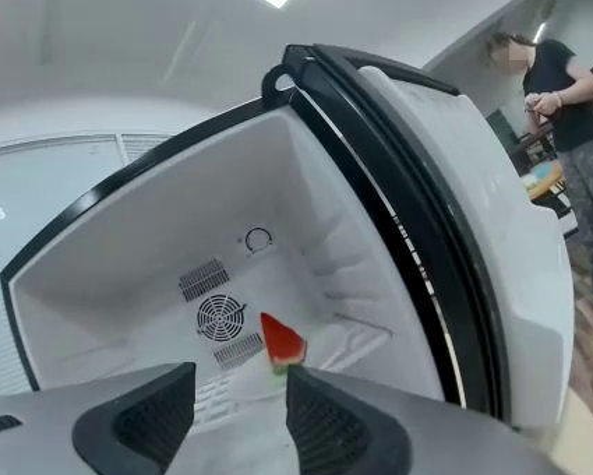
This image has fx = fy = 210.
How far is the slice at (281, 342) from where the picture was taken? approximately 21 centimeters
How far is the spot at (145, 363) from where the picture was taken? approximately 27 centimeters
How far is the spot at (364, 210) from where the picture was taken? approximately 18 centimeters
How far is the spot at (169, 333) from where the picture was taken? approximately 30 centimeters
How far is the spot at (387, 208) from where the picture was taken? approximately 17 centimeters
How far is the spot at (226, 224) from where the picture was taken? approximately 34 centimeters
